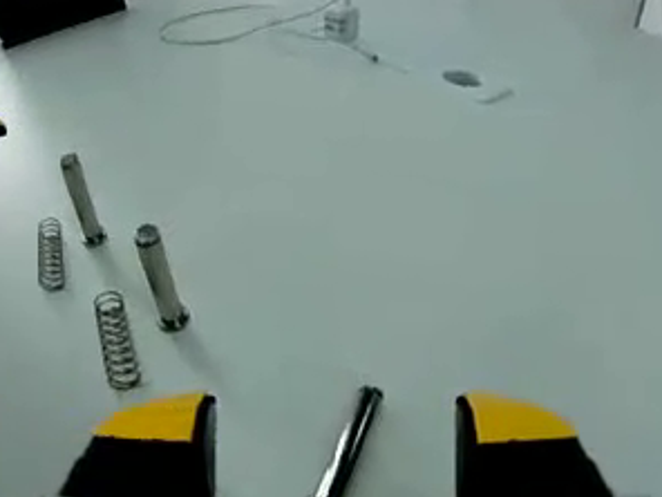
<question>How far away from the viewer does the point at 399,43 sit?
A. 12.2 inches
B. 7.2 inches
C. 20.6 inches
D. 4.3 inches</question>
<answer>C. 20.6 inches</answer>
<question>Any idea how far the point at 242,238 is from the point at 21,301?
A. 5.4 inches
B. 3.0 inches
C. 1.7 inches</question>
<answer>A. 5.4 inches</answer>
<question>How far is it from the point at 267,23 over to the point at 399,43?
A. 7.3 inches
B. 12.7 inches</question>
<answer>A. 7.3 inches</answer>
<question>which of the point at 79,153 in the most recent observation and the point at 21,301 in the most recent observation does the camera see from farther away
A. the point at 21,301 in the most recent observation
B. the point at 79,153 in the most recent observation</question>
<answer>B. the point at 79,153 in the most recent observation</answer>
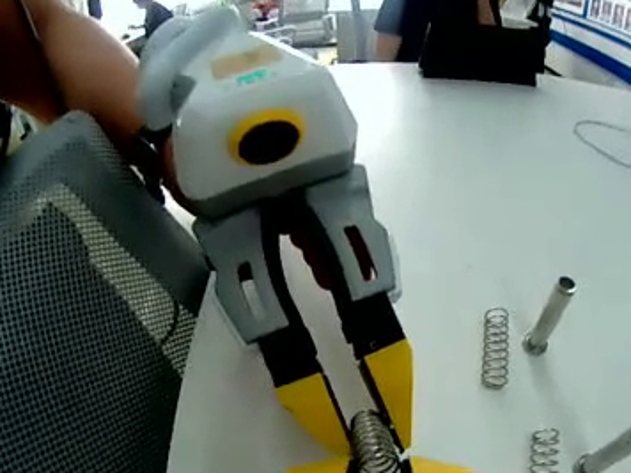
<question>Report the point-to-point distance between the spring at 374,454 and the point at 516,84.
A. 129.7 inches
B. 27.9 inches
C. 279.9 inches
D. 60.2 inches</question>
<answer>B. 27.9 inches</answer>
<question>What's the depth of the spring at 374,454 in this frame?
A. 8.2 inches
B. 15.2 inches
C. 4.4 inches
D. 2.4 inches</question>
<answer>C. 4.4 inches</answer>
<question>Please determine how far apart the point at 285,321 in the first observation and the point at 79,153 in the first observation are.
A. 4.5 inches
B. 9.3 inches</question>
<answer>B. 9.3 inches</answer>
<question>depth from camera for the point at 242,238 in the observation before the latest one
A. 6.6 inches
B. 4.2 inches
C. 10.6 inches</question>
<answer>C. 10.6 inches</answer>
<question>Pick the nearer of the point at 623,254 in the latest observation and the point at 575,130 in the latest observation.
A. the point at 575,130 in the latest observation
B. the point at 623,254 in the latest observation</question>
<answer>B. the point at 623,254 in the latest observation</answer>
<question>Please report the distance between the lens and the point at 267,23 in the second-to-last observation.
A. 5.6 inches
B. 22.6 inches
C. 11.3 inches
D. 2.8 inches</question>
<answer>B. 22.6 inches</answer>
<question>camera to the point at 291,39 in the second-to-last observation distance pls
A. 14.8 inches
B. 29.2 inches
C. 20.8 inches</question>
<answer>C. 20.8 inches</answer>
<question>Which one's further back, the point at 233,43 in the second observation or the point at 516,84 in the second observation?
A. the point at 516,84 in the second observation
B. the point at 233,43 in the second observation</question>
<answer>A. the point at 516,84 in the second observation</answer>
